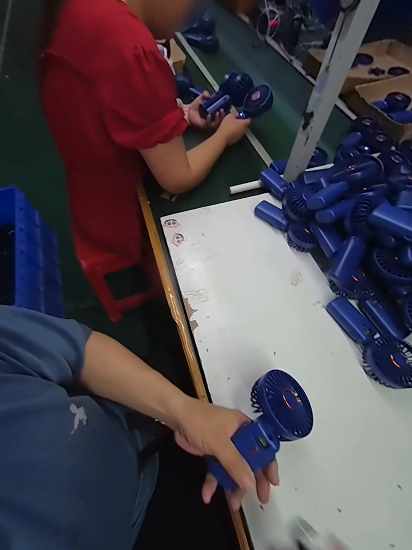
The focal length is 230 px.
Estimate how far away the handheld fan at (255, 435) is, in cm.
31.3
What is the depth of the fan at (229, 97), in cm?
76.1
